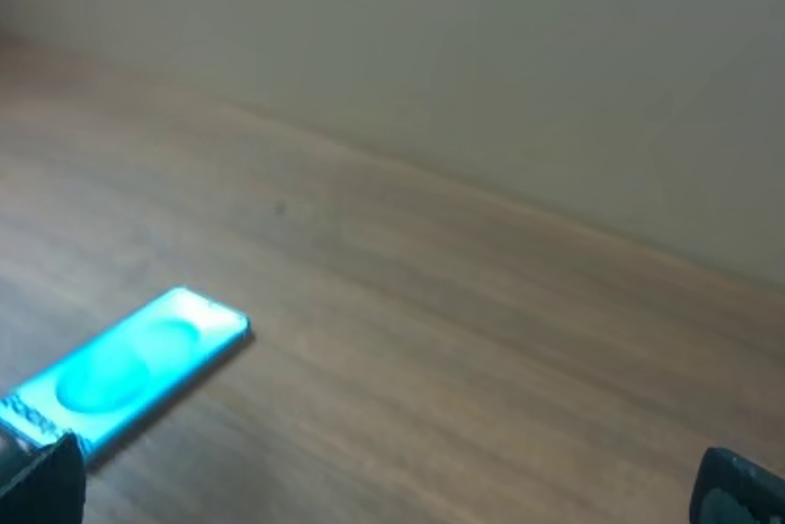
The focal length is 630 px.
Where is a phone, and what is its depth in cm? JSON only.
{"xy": [94, 394], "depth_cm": 35.1}
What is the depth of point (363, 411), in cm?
37.8
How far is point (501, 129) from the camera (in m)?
0.630
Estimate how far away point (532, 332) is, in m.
0.465
